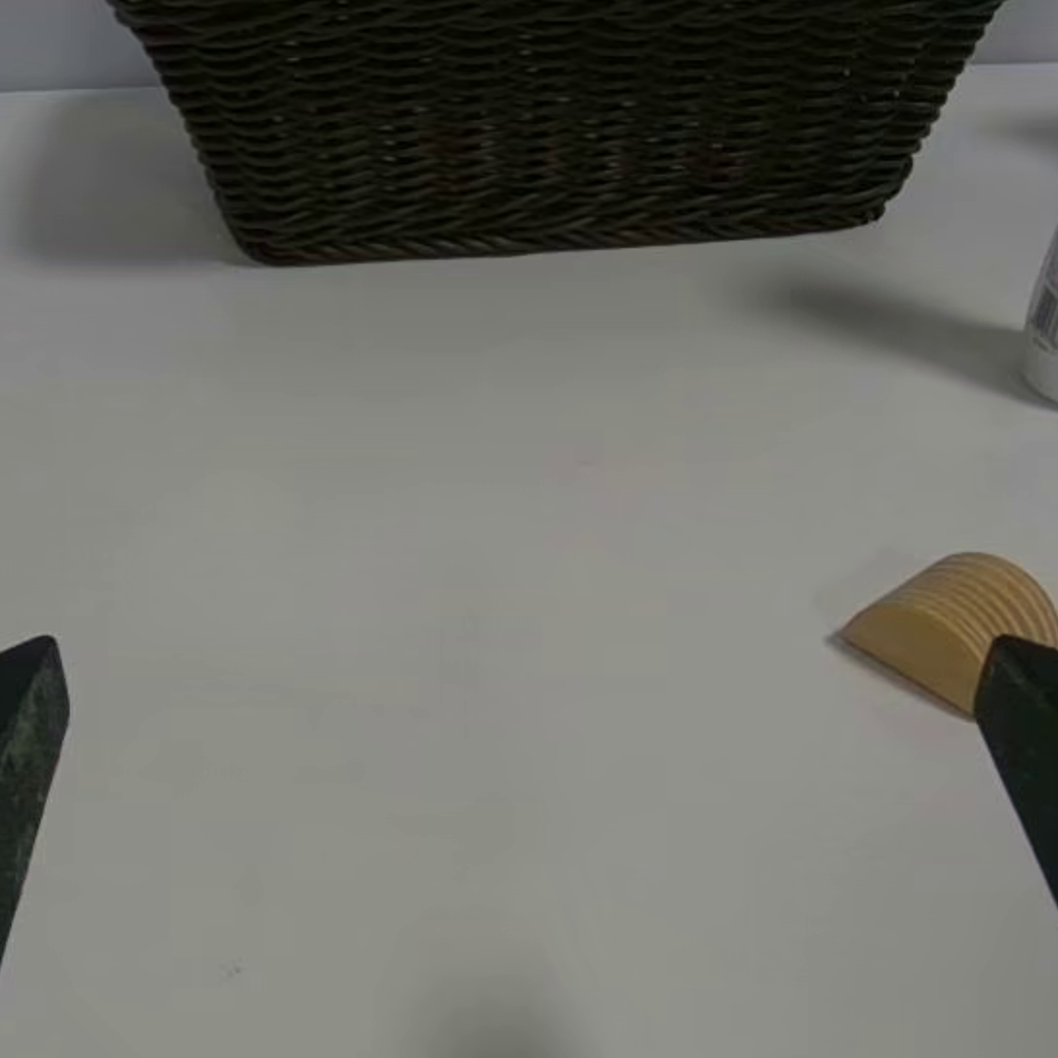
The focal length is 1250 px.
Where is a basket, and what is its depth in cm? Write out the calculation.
Pixel: (413, 124)
Endpoints: (188, 129), (927, 129)
Size in the image = 927 - 188 = 739 px
Actual size: about 23.6 cm
Distance = focal length * actual size / size in the image = 1250 * 23.6 / 739 = 39.9 cm
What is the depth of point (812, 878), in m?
0.229
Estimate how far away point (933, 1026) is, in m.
0.206
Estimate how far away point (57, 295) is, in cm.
42.0
